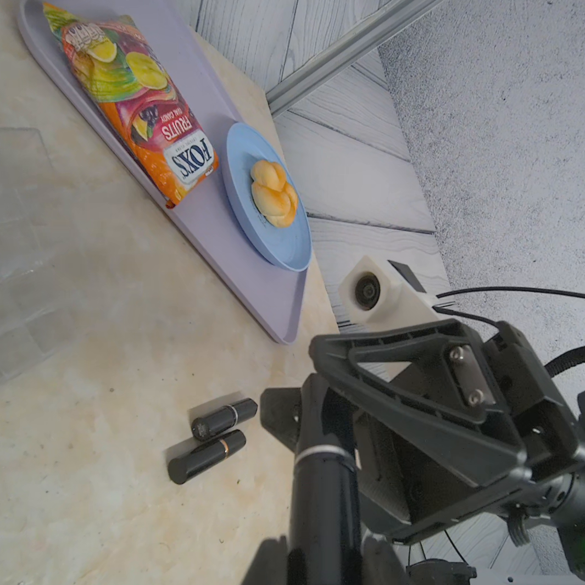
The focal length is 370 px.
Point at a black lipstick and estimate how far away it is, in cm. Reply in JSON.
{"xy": [325, 504], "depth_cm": 10.2}
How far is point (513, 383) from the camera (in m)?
0.15
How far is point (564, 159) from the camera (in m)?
0.61
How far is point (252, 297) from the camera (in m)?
0.45
